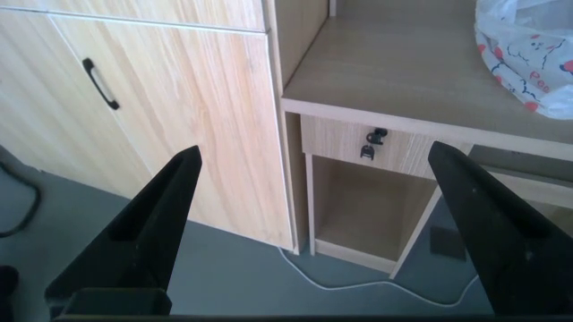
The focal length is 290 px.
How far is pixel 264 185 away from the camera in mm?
733

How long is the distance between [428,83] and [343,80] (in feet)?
0.477

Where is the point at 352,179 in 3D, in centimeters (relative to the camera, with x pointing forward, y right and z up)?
(107.3, 23.6, -4.4)

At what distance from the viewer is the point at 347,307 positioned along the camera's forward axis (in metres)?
0.945

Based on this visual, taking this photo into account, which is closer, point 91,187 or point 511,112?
point 511,112

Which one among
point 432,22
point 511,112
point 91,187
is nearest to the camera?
point 511,112

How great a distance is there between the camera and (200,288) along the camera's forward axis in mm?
1001

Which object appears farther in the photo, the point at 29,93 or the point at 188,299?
the point at 188,299

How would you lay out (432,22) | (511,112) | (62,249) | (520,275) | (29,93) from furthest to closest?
(62,249), (29,93), (432,22), (511,112), (520,275)

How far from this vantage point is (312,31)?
1.952ft

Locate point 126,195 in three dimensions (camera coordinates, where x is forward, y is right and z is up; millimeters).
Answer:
(1126, -622, -108)

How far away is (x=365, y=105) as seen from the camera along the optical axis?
1.574 ft

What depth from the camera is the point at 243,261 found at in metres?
1.050

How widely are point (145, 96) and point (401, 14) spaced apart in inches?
23.55

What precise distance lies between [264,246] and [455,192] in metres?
1.018

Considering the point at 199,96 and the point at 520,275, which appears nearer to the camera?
the point at 520,275

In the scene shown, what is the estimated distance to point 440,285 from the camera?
97.0 cm

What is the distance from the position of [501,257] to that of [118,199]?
1389 millimetres

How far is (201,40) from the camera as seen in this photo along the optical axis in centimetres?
46.8

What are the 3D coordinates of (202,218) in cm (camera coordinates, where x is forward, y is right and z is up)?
(102.2, -29.6, -17.9)

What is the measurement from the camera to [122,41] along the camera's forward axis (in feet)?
1.713

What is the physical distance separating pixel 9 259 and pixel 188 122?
42.14 inches

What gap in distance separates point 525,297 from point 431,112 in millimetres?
435
